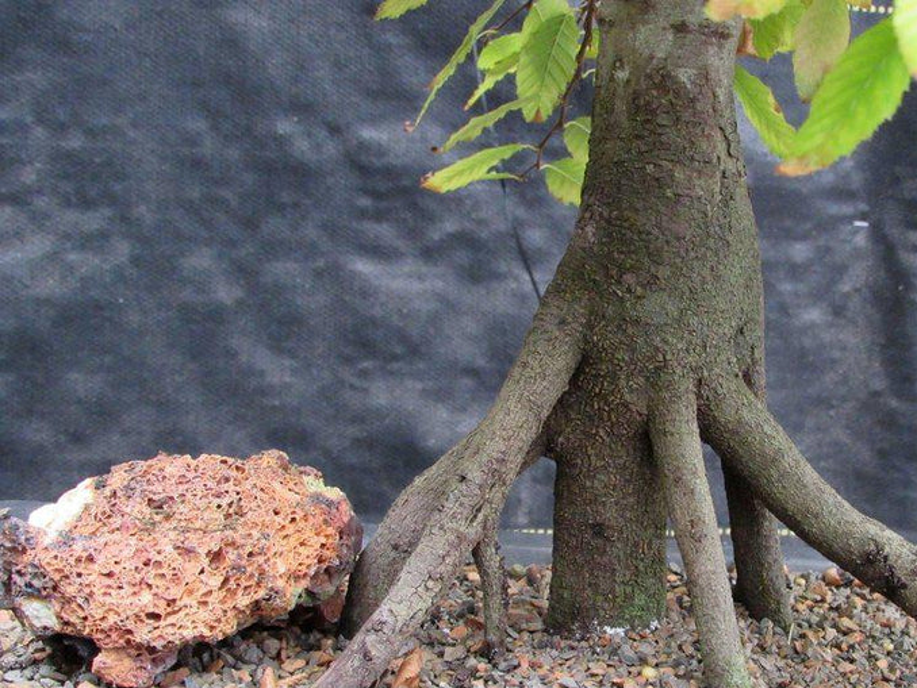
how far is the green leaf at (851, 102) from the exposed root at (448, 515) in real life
9.4 inches
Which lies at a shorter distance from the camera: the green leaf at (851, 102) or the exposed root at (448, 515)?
The green leaf
